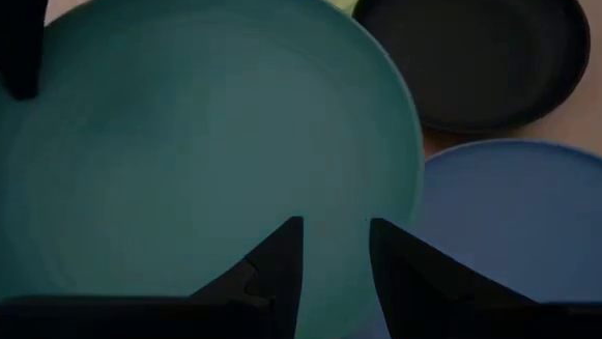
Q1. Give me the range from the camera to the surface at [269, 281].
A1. 65 mm

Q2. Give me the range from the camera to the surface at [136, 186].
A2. 208 mm

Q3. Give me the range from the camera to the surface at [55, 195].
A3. 198 mm

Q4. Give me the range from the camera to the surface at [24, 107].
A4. 208 mm

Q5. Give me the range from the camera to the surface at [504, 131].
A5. 280 mm

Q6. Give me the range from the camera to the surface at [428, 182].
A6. 265 mm

